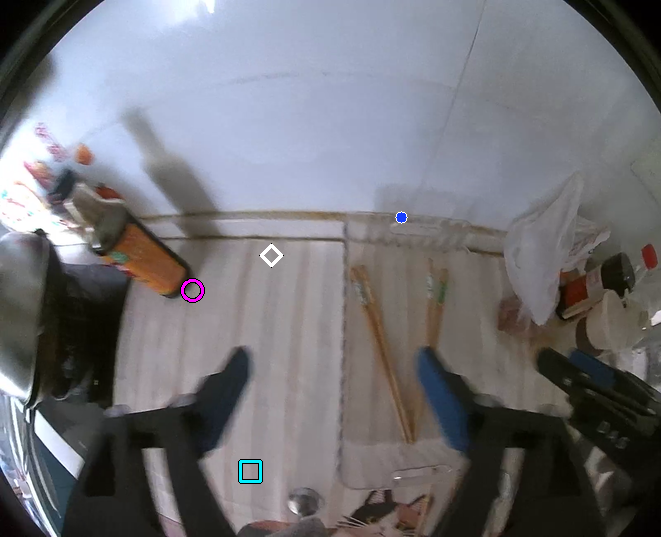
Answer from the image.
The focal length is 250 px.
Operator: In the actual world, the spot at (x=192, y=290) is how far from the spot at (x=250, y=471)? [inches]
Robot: around 10 inches
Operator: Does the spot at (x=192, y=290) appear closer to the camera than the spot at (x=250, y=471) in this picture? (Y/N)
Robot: N
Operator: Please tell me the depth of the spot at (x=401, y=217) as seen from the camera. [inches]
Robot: around 12 inches
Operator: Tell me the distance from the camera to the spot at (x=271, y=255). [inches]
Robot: around 13 inches
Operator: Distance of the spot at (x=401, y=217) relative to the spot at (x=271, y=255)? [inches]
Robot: around 7 inches
